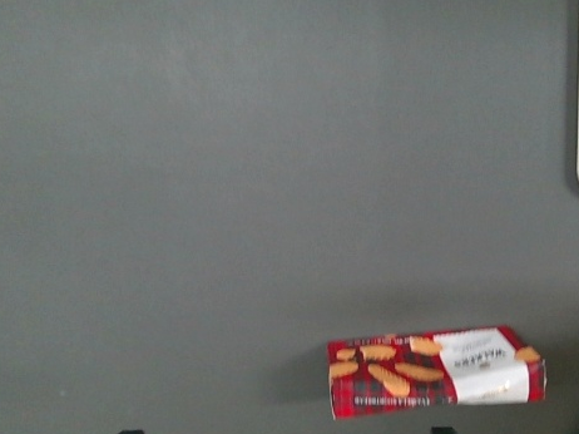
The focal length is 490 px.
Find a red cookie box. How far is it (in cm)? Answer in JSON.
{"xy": [483, 365], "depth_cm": 48.7}
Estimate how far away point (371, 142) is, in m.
0.52
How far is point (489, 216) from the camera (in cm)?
53.4
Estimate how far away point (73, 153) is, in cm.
51.9
